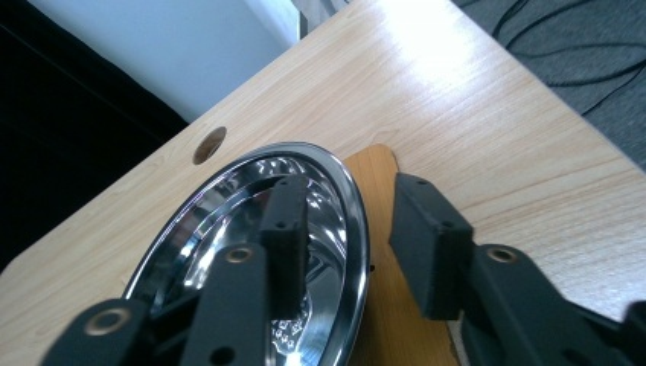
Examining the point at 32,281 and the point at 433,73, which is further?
the point at 32,281

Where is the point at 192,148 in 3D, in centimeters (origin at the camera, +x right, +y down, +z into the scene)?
(-14.4, -3.8, 36.8)

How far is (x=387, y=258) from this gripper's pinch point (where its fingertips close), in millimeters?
45

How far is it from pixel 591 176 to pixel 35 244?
0.74 m

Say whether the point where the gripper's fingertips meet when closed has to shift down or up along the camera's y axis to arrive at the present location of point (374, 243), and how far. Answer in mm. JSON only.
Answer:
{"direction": "down", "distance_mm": 20}

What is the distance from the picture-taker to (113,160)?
139.5cm

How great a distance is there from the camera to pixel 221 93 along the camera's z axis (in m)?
1.85

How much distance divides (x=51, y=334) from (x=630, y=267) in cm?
42.7

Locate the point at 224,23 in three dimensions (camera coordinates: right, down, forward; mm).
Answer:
(-492, -801, 1662)

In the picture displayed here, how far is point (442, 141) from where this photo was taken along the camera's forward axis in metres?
0.17

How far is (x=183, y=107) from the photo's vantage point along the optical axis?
181.6 cm

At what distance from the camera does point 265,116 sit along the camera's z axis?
0.30m

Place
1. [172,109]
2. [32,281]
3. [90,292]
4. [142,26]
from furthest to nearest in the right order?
1. [172,109]
2. [142,26]
3. [32,281]
4. [90,292]

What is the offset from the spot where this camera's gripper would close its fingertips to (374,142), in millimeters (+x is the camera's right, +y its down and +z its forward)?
(22, -30, 84)

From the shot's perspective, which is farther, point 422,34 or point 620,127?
point 620,127

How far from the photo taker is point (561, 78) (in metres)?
0.86

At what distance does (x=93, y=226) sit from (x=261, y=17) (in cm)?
157.6

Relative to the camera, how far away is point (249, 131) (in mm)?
305

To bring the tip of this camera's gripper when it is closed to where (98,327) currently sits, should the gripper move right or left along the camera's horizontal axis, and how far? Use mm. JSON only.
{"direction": "left", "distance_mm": 45}

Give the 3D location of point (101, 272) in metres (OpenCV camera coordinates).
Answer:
(-0.220, 0.089, 0.328)

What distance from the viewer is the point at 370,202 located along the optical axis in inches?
6.59

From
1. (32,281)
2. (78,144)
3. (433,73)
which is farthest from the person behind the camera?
(78,144)

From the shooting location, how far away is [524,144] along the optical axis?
14.1cm

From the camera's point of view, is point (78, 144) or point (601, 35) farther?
point (78, 144)

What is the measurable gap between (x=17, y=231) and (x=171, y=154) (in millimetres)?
1186

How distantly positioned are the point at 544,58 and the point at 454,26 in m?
0.92

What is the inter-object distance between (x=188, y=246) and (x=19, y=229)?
1.40m
